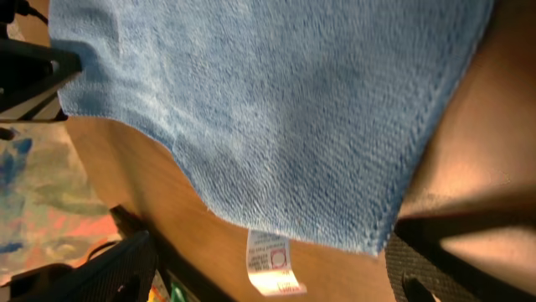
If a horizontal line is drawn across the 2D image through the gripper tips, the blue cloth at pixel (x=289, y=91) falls above it.
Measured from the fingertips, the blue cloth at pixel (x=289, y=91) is 5.8cm away.
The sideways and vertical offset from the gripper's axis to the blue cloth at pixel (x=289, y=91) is 0.9cm right and 4.9cm up.
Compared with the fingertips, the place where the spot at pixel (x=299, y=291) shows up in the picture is lower.
